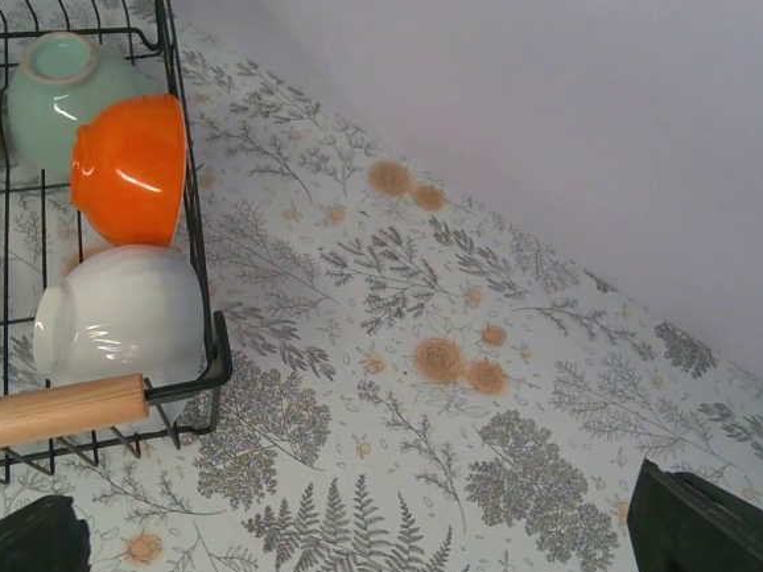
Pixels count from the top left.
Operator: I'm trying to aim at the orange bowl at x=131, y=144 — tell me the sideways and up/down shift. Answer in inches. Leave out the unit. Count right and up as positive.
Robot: (-6, 1)
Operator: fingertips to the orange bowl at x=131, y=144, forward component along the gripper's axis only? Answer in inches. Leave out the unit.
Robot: 12
